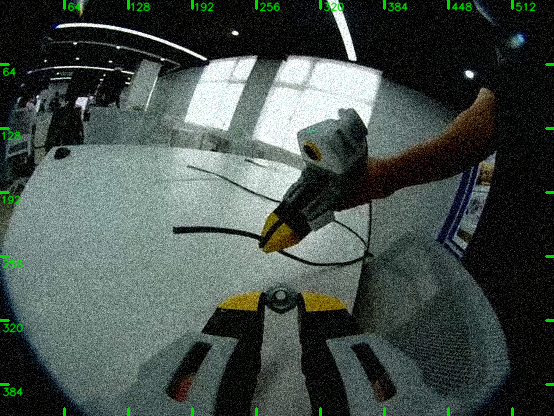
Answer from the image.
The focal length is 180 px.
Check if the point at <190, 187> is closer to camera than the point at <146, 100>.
yes
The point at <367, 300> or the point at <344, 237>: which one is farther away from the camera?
point at <344, 237>
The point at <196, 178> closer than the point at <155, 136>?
yes
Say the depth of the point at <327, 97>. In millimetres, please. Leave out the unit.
2458
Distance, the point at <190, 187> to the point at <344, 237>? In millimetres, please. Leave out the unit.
511
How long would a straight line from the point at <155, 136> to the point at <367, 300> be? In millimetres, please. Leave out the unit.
3750
